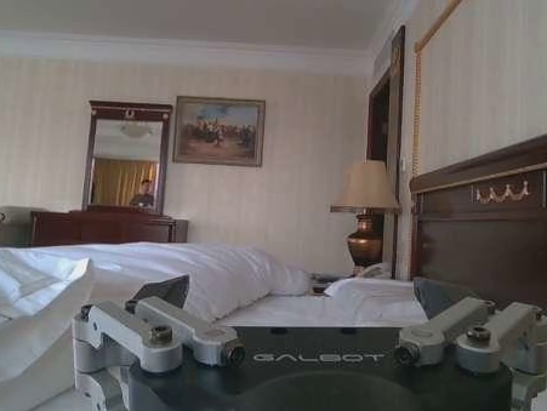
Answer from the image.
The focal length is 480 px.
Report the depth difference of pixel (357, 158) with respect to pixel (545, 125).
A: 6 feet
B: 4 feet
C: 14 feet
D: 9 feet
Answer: D
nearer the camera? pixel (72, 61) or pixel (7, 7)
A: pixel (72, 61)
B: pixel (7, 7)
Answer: B
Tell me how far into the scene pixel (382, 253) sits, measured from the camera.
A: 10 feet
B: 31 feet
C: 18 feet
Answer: A
